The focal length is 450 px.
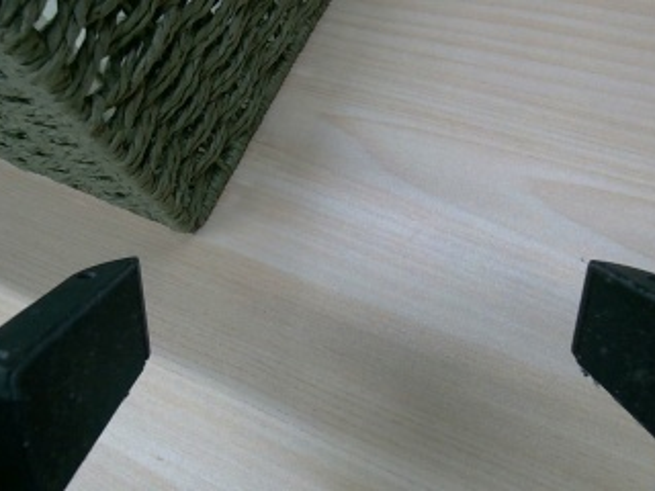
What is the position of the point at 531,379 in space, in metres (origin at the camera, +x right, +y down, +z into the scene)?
(0.066, 0.043, 0.144)

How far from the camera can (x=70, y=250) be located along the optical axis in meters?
0.181

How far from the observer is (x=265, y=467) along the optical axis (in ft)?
0.474

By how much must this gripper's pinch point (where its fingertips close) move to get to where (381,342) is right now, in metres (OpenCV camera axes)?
(0.012, 0.027, 0.041)

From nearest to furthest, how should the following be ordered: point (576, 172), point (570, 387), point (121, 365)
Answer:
1. point (121, 365)
2. point (570, 387)
3. point (576, 172)

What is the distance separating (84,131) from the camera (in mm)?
113

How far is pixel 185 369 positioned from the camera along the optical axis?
0.159m

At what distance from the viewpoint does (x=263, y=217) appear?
0.576ft

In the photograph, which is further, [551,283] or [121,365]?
[551,283]

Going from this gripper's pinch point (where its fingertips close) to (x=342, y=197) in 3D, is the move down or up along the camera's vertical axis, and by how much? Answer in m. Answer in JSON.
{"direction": "up", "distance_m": 0.025}

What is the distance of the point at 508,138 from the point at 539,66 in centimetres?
3.7

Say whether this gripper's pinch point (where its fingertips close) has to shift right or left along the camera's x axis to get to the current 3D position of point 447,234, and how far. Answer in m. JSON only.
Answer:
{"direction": "right", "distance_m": 0.037}

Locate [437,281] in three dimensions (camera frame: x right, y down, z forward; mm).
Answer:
(39, 13, 159)

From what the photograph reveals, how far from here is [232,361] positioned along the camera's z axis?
6.21 inches

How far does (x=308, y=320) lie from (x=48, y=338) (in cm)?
10.6

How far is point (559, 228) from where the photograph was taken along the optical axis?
0.524 feet

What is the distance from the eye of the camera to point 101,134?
115mm

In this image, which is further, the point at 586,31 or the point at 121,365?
the point at 586,31

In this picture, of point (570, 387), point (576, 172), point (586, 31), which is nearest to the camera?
point (570, 387)

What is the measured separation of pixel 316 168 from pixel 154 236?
0.233 ft

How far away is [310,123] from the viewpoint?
0.188 meters

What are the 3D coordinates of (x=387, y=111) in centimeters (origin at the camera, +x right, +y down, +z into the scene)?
(2.5, -5.6, 18.5)

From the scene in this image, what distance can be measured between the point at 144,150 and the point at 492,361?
0.423ft

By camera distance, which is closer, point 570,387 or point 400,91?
point 570,387

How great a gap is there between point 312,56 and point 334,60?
0.036 feet

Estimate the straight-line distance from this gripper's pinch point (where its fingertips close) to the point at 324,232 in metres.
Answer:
0.060

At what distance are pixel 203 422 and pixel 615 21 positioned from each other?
22.8cm
